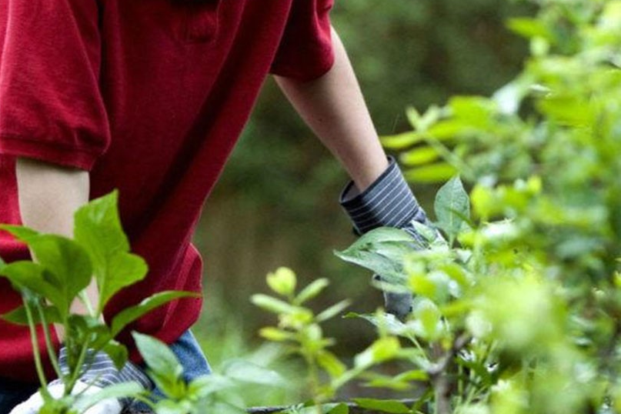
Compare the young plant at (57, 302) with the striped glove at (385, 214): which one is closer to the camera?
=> young plant
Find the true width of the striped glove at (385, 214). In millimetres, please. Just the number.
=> 82
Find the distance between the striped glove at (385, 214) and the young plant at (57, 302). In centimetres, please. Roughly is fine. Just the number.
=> 58
